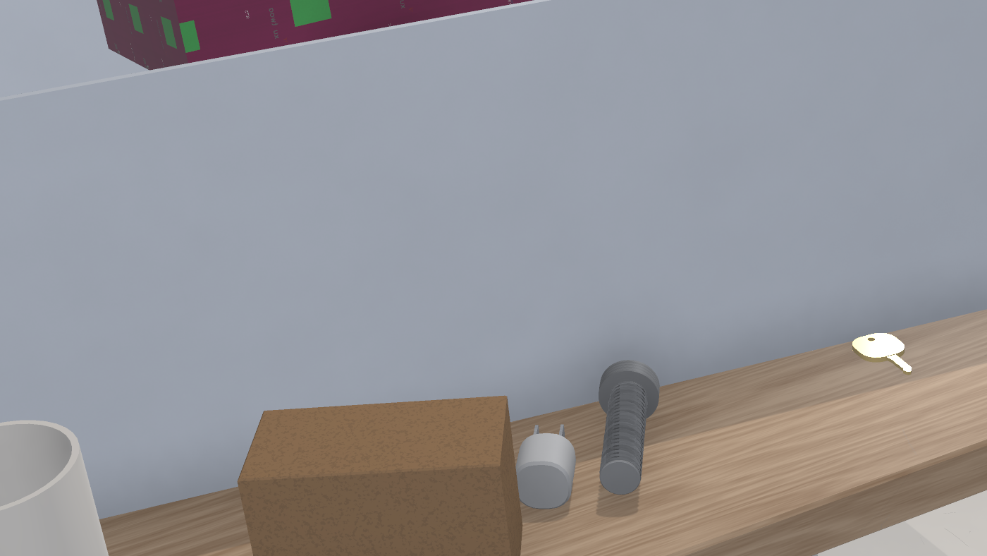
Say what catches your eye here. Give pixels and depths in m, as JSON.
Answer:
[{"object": "plug", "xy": [546, 470], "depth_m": 0.720}, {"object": "bolt", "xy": [625, 422], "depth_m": 0.747}]

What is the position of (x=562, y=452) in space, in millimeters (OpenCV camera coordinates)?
(33, 83, 729)

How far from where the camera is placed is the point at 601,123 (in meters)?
0.751

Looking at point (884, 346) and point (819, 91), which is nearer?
point (819, 91)

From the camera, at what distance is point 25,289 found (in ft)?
2.321

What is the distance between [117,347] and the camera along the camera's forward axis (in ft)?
2.398

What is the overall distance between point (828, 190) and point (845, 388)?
103mm

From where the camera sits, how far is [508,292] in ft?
2.542

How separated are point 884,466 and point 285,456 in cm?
28.6

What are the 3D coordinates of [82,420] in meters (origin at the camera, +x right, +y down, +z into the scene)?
(-0.199, 0.069, 0.741)

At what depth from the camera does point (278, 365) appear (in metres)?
0.757

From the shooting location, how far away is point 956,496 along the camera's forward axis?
2.451ft

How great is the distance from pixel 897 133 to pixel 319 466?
356 mm

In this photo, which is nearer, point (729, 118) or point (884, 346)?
point (729, 118)

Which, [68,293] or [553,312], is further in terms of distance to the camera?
[553,312]

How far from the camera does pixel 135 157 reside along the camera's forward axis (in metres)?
0.696

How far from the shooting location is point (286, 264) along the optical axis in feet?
2.417

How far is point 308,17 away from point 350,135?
0.420 feet
